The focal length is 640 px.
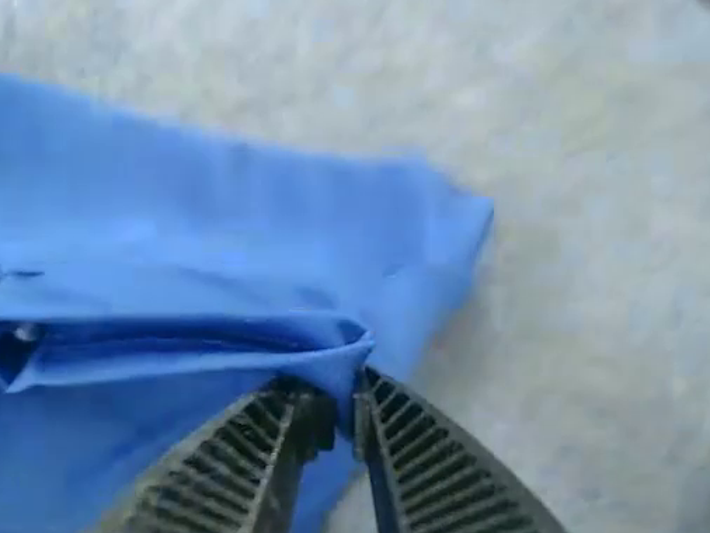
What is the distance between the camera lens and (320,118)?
276mm

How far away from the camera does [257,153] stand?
0.241 metres

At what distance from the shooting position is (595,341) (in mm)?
262

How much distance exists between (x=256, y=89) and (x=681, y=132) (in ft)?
0.612

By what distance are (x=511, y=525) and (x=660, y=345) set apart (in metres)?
0.206

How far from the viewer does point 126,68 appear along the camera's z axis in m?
0.278

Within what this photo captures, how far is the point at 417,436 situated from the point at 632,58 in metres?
0.242

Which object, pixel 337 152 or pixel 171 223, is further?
pixel 337 152

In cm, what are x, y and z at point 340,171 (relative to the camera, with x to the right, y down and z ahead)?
(-0.6, -3.6, 24.2)

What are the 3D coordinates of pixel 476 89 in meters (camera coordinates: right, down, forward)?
(0.053, -0.078, 0.280)

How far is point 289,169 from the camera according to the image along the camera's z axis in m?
0.241

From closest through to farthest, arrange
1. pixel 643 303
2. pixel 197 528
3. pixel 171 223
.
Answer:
pixel 197 528 < pixel 171 223 < pixel 643 303

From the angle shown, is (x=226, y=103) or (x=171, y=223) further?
(x=226, y=103)

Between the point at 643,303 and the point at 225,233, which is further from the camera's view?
the point at 643,303

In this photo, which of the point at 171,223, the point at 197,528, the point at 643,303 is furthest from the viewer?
the point at 643,303

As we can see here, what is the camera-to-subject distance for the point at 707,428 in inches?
10.08

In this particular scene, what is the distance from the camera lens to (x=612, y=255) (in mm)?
268

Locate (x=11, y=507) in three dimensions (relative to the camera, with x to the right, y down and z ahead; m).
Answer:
(-0.111, 0.078, 0.208)

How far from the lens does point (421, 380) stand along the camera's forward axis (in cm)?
25.7

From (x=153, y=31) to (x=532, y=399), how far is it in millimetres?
224

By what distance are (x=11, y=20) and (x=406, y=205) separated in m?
0.190

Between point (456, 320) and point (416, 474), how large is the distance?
0.553 ft

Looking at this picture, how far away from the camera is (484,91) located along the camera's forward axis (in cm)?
28.0
